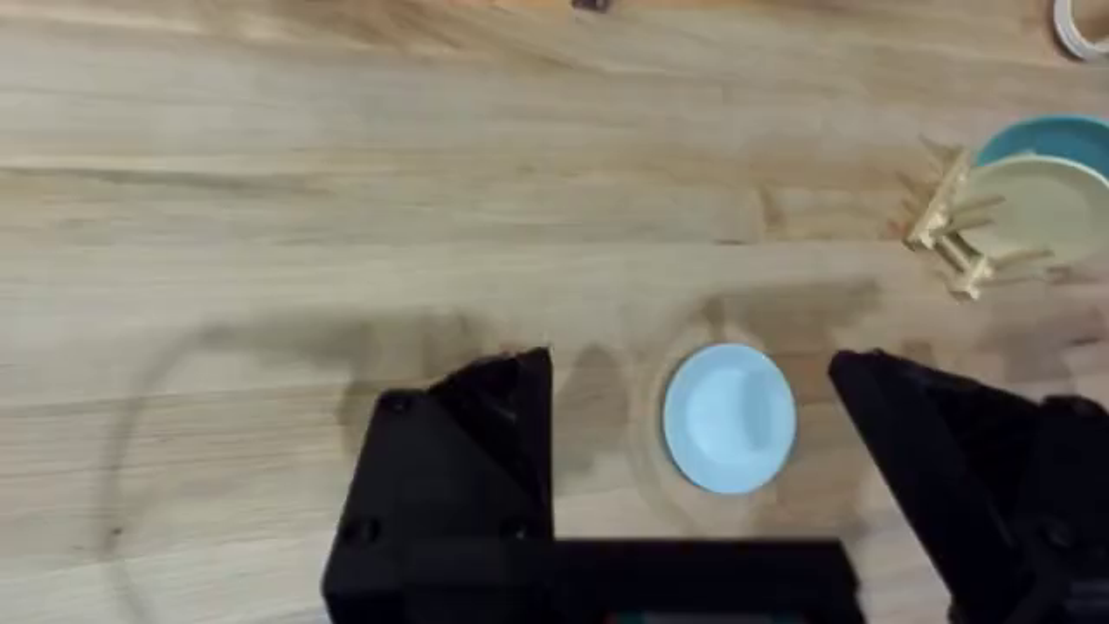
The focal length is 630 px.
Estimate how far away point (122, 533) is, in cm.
36.3
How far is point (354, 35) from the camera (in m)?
0.435
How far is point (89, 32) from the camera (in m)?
0.386
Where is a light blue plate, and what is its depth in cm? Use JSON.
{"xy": [730, 415], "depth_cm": 48.8}
